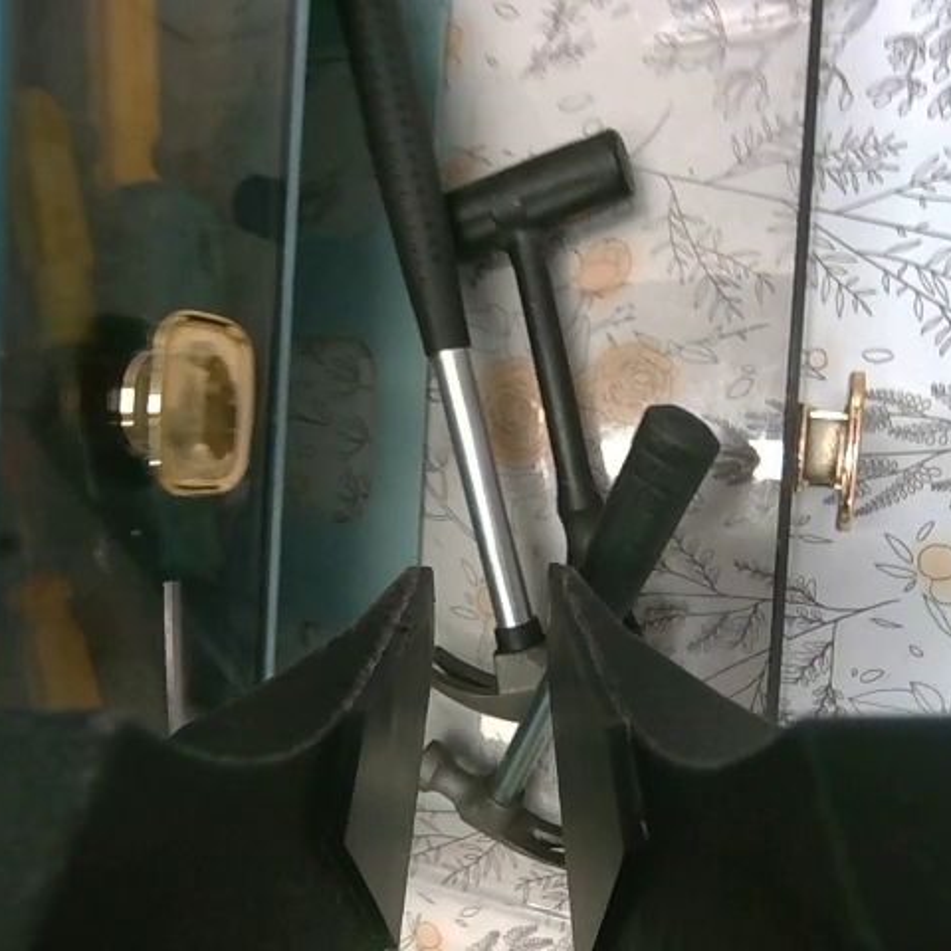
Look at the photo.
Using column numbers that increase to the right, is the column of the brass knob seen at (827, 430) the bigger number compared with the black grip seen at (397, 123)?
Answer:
yes
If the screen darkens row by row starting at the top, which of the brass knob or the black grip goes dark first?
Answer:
the black grip
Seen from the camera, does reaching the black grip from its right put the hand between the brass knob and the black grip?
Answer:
yes
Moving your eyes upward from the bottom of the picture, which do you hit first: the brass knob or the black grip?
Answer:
the brass knob
